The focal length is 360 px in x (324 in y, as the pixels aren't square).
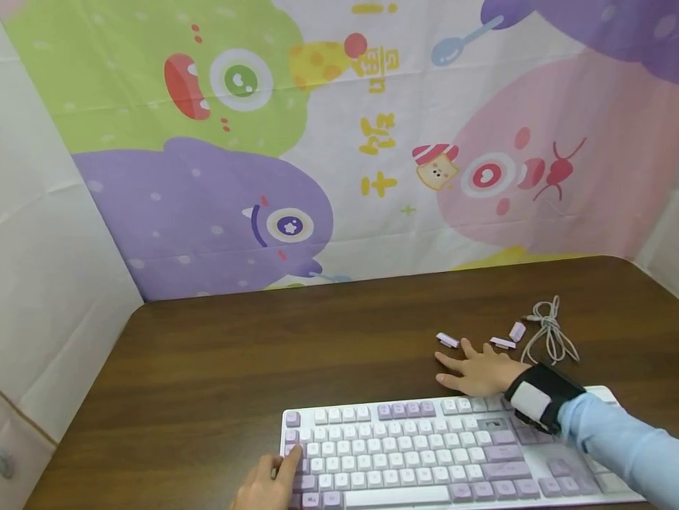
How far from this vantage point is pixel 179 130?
1.645ft

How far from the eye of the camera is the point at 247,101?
48.1cm

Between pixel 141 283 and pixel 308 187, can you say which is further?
pixel 141 283

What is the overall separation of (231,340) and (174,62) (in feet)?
1.56

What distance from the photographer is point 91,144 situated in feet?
1.67

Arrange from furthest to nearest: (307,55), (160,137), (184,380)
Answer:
(184,380)
(160,137)
(307,55)

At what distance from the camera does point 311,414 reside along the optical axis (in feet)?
1.55

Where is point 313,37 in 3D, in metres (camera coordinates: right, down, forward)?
(-0.032, -0.300, 0.443)

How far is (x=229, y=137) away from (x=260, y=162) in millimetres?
59

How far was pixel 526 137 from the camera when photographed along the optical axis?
561mm

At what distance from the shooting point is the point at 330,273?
0.71 meters

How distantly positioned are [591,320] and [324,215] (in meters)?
0.49

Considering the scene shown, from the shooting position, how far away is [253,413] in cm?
50.7

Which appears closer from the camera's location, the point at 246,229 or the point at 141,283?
the point at 246,229

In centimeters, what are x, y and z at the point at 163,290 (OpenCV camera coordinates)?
(-36.0, 8.1, 71.4)

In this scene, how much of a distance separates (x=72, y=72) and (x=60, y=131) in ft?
0.31

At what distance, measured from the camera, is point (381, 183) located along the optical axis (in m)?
0.59

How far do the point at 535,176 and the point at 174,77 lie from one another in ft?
1.88

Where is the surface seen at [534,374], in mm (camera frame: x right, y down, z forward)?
(211, 143, 391)

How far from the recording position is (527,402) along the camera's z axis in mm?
368

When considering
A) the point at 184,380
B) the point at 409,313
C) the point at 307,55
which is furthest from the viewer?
the point at 409,313

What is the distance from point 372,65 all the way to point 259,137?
18.8cm
